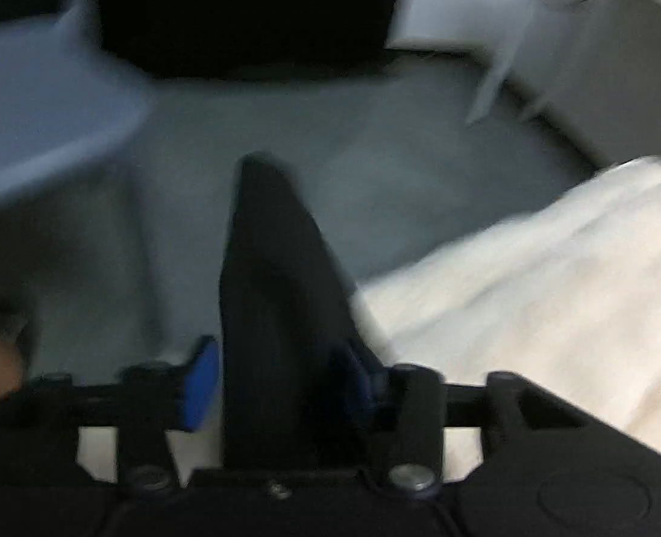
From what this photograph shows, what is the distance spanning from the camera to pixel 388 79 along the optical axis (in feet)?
4.92

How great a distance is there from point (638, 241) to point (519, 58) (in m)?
1.65

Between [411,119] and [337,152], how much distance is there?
0.36 m

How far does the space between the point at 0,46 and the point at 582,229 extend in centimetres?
63.3

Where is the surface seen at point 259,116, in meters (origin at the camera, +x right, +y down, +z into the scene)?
(-0.191, -0.420, 1.177)

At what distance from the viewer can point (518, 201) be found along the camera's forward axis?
3.987 ft

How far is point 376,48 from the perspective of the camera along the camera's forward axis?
1.41 meters

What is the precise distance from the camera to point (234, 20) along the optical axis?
3.629ft

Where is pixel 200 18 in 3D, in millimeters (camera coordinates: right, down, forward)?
(-341, -682, 1053)

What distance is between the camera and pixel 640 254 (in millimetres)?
250

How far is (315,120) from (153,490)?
4.101 ft

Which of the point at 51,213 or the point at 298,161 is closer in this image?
the point at 51,213

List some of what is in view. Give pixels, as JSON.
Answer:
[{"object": "black garment", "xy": [278, 280]}]

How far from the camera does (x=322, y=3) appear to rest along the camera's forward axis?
118.0cm

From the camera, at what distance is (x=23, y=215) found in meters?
0.80

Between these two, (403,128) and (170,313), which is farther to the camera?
(403,128)

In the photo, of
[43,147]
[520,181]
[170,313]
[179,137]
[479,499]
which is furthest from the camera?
[520,181]

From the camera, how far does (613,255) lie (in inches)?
9.59
